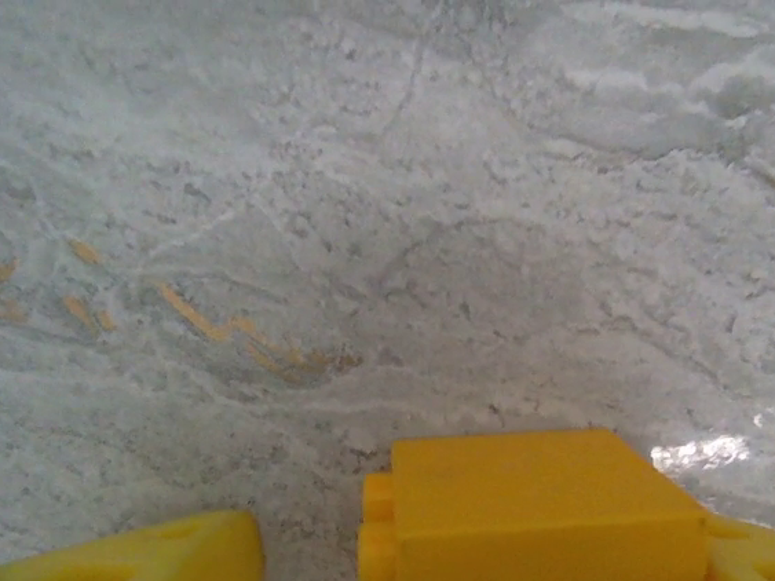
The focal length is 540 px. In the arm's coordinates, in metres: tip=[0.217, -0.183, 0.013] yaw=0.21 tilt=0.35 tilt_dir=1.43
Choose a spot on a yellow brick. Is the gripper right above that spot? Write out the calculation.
Yellow brick: at (543, 530)
Going straight down, the gripper lands at: (446, 534)
Gap right in the image: about 0.007 m
Gap up in the image: about 0.015 m
Image right, in the arm's axes = (cos(yaw), sin(yaw)) = (cos(0.21), sin(0.21)) = (0.978, 0.208)
Image up, in the arm's axes = (-sin(yaw), cos(yaw)) = (-0.208, 0.978)
Move = gap right * image right + gap up * image up = 0.007 * (0.978, 0.208) + 0.015 * (-0.208, 0.978) = (0.004, 0.016) m
New position = tip + move = (0.217, -0.183) + (0.004, 0.016) = (0.221, -0.167) m
Distance to move = sqrt(0.004^2 + 0.016^2) = 0.016 m
Lined up (within 0.02 m)? 0.016 < 0.02, so yes
